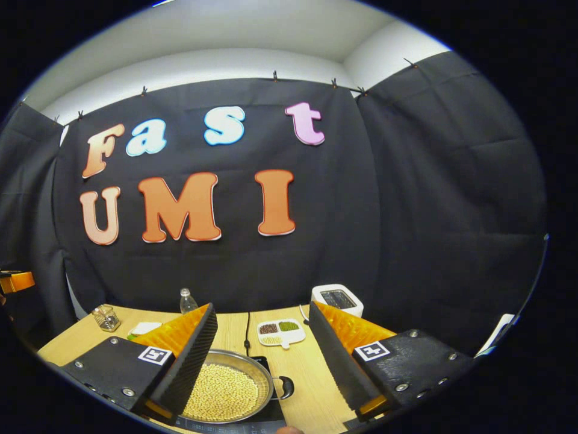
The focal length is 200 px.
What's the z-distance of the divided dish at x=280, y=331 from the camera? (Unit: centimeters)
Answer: About 55.2 centimeters from the camera.
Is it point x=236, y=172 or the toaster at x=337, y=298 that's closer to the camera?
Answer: I'd say the toaster at x=337, y=298.
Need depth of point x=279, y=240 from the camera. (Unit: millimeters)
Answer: It's roughly 818 millimeters from the lens.
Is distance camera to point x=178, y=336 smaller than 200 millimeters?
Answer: Yes.
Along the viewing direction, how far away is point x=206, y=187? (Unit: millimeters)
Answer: About 725 millimeters from the camera.
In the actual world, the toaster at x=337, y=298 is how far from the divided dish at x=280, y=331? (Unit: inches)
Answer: My estimate is 9.3 inches.
